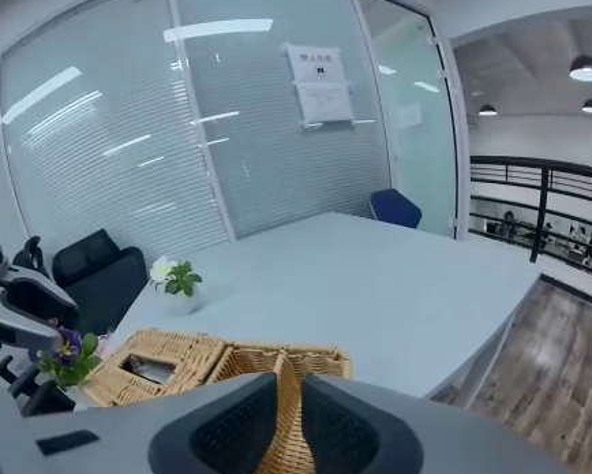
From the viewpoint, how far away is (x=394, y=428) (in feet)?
0.149

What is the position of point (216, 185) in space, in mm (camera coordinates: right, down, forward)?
(-382, -259, 969)

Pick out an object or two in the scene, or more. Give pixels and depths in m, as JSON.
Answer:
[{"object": "box", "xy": [188, 365], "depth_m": 0.172}]

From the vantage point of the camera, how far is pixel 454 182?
171.2cm

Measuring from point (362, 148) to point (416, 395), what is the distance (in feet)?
4.305

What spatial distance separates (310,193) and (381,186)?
0.517 m

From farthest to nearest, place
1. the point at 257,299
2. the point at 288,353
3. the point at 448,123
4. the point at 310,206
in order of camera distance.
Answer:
the point at 448,123
the point at 310,206
the point at 257,299
the point at 288,353

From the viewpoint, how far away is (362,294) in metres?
0.389

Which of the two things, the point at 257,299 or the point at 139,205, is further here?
the point at 139,205

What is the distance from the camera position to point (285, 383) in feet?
0.536

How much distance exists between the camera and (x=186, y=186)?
923 mm

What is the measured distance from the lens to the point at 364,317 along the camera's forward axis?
32.3cm

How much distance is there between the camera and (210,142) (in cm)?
93.6

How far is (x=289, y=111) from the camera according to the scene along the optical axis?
104.2 cm

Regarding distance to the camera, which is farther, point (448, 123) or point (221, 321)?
point (448, 123)

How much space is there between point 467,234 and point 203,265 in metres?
2.397

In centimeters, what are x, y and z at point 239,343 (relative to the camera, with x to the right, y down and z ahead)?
(-6.2, 11.5, 20.0)

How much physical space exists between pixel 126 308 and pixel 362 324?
1021 mm
